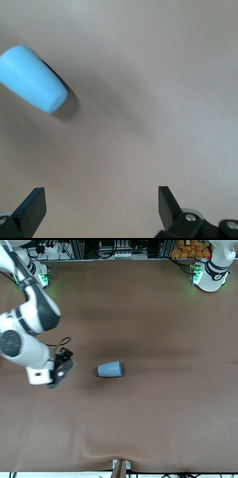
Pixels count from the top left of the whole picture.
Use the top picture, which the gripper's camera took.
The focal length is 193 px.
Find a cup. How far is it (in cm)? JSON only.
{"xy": [30, 85], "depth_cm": 29.9}
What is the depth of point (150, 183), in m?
0.349
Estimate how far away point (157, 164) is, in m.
0.343
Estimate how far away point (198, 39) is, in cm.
30.6
